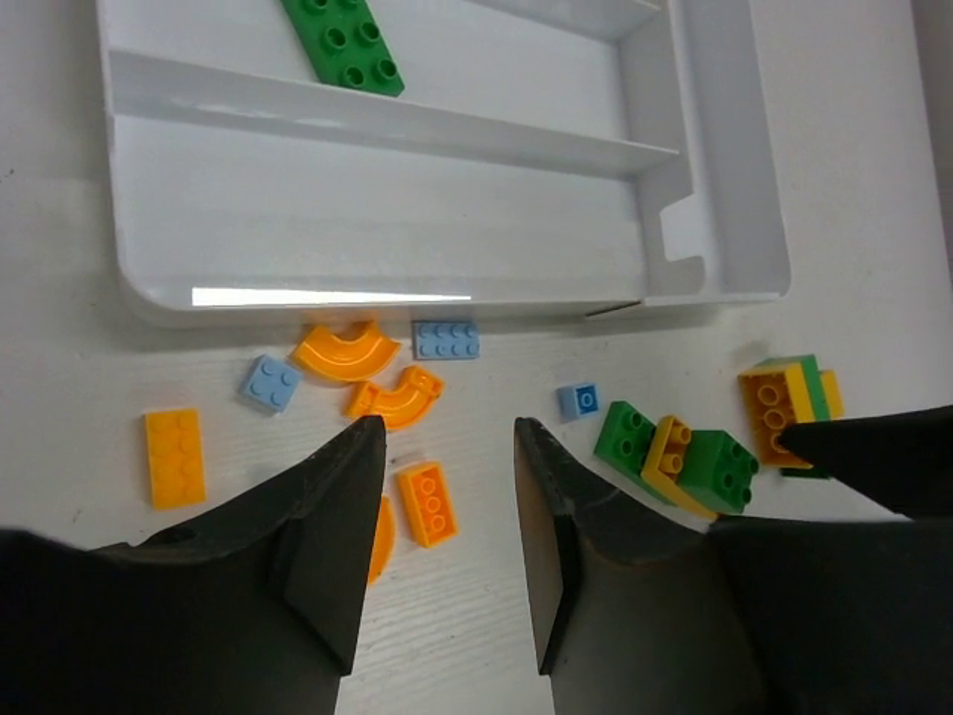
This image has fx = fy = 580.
- Scanning the photo from the right edge inward, does the green brick near 338,33 show up earlier than the orange two-by-four brick near 173,435?
= yes
- If you walked around to the far side and faced the camera, would the orange two-by-four brick near 173,435 be on your left or right relative to the green brick near 338,33?
= right
